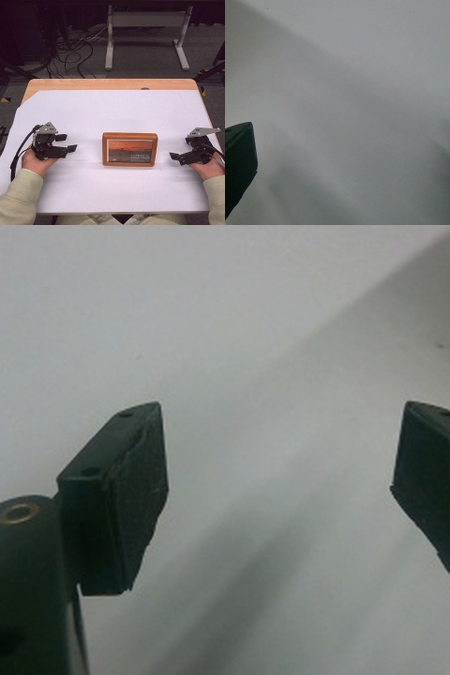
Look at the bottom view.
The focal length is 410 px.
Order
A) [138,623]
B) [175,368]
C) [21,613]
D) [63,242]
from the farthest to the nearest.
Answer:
[63,242], [175,368], [138,623], [21,613]

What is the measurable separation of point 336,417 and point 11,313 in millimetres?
139

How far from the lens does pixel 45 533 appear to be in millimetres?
68

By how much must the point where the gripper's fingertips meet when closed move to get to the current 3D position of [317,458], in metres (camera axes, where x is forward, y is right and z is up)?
(0.045, 0.022, -0.008)

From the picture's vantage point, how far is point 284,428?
15.7 centimetres

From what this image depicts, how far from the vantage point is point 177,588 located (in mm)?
125

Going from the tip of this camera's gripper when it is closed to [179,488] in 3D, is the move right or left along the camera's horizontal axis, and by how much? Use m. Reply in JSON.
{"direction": "left", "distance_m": 0.029}

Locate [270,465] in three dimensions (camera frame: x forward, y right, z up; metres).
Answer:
(0.149, 0.017, -0.006)

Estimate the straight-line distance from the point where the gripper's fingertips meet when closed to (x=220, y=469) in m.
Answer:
0.04

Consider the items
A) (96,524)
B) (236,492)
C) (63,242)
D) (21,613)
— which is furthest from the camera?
(63,242)

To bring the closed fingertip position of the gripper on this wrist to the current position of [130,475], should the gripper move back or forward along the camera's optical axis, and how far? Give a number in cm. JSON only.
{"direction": "back", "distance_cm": 2.4}

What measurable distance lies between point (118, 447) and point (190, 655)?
68mm

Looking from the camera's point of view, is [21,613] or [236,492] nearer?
[21,613]

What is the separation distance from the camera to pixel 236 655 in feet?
0.38

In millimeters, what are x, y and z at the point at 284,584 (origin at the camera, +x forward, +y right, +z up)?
(128, 19, -43)

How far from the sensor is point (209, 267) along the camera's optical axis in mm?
200

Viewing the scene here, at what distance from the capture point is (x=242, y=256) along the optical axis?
20.7 cm

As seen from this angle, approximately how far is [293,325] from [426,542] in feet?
0.36

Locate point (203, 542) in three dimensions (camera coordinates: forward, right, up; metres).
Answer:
(0.133, -0.007, -0.030)

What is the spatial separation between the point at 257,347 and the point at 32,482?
0.335ft

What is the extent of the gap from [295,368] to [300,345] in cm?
1.4

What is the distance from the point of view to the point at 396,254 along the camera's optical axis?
8.72 inches

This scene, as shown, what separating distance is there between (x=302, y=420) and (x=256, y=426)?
19mm

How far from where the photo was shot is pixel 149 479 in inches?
3.66

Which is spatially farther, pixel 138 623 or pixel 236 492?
pixel 236 492

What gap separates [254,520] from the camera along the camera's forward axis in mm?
138

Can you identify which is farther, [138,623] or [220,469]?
[220,469]
